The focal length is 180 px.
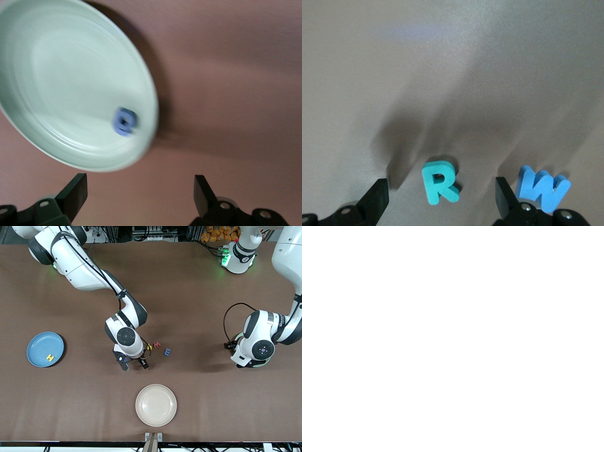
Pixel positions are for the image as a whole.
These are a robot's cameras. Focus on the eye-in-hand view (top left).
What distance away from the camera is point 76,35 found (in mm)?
180

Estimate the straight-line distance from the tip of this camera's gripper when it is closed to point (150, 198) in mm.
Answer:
136

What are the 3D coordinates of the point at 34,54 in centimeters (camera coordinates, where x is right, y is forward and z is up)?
(-13.2, 20.2, 6.7)

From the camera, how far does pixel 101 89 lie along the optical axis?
204 millimetres

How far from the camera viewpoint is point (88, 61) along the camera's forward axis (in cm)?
19.2

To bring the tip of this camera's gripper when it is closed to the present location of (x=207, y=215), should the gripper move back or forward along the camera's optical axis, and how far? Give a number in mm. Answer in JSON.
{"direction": "back", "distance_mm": 71}

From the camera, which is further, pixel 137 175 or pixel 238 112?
pixel 137 175

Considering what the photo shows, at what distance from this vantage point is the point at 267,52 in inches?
6.01

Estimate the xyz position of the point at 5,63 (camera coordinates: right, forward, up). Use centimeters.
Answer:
(-16.7, 20.6, 5.9)

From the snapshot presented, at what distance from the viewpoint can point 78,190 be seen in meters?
0.133

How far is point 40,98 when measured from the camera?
0.756 feet

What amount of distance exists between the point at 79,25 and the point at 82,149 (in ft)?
0.511

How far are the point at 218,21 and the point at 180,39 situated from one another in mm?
34

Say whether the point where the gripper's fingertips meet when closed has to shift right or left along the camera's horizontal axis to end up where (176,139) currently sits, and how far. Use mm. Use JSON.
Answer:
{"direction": "right", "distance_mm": 38}

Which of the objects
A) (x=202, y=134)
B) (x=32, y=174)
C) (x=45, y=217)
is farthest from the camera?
(x=32, y=174)

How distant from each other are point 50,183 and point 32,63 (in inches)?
8.87

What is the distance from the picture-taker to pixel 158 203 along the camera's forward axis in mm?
284

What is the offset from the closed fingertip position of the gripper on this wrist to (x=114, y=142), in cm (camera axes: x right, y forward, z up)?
(-3.9, 7.1, 2.8)

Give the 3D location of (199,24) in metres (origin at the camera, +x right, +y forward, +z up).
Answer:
(0.040, 0.154, 0.077)

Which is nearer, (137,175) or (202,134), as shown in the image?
(202,134)

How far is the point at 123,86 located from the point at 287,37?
15.1 centimetres

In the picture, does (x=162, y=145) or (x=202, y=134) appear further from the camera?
(x=162, y=145)

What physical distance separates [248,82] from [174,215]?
23.0 centimetres

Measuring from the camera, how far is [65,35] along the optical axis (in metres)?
0.183

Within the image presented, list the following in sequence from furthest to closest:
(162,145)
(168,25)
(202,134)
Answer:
(162,145) → (202,134) → (168,25)

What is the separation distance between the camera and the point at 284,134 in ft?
0.601

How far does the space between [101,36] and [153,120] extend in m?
0.095
